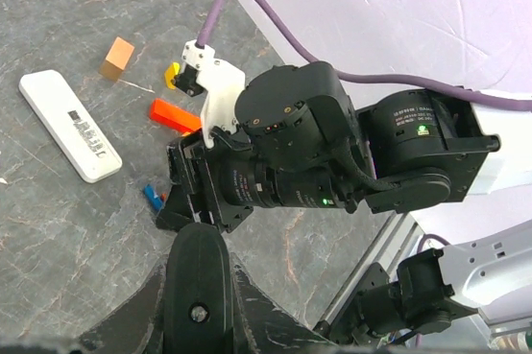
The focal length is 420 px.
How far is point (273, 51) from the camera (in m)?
0.779
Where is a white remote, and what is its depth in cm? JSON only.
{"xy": [47, 91], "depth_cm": 42.7}
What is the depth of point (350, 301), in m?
0.575
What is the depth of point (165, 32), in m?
0.616
